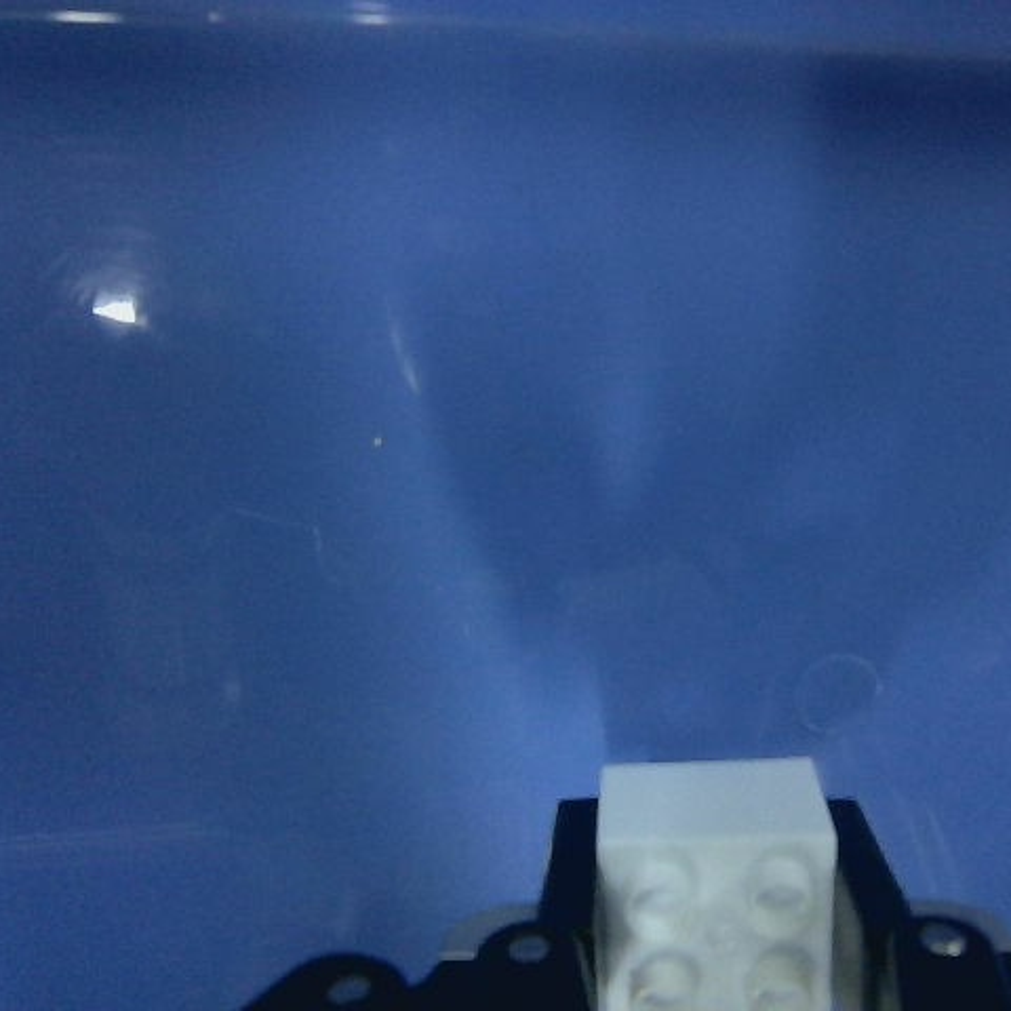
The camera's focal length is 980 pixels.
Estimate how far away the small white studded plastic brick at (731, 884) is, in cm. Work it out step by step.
True size ≈ 3.2 cm
Opposite edges: (599, 884), (833, 884)
Apparent size = 833 − 599 = 234 px
Distance = focal length × true size ÷ apparent size = 980 × 3.2 ÷ 234 = 13.4 cm
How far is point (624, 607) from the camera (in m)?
0.169
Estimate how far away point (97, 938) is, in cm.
17.5
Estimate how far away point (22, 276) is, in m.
0.139
